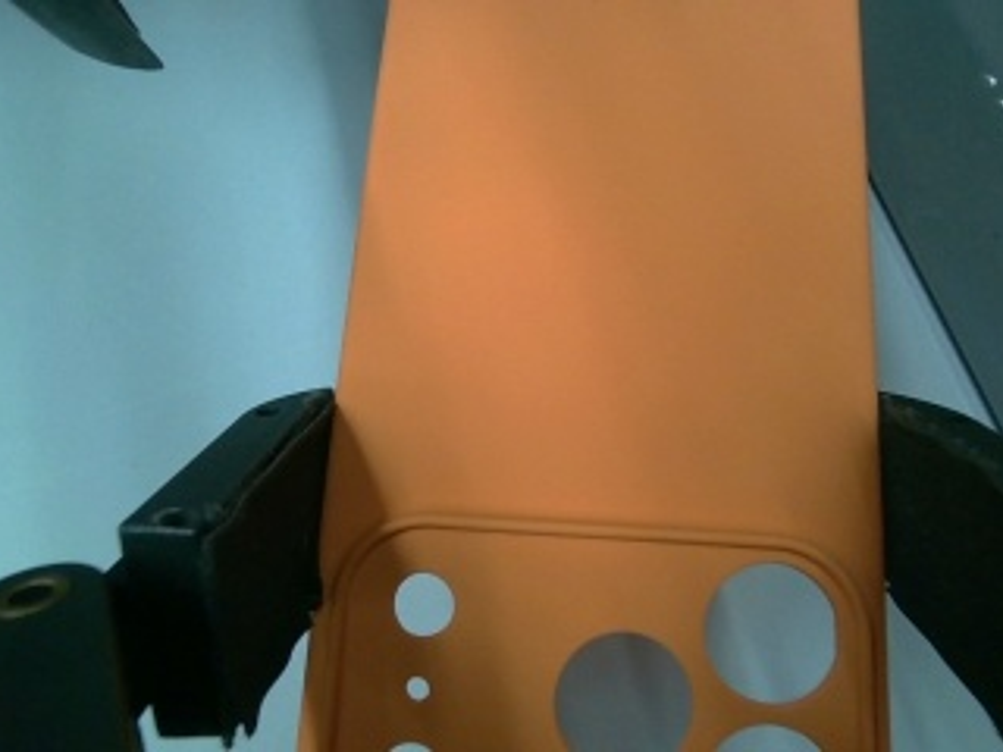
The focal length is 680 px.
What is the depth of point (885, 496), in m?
0.08
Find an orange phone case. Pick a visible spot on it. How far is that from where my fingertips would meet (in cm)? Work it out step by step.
Where the fingertips would meet: at (582, 415), depth ≈ 11.2 cm
Orange phone case: at (606, 449), depth ≈ 7.8 cm
Forward = object depth - fingertip depth = 7.8 - 11.2 = -3.4 cm
Right of the fingertips ≈ 0.0 cm
Down from the fingertips ≈ 0.2 cm
Straight-line distance = √(forward² + right² + down²) = √((-3.4)² + 0.0² + 0.2²) = 3.4 cm
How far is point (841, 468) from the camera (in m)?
0.08
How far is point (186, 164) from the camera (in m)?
0.18
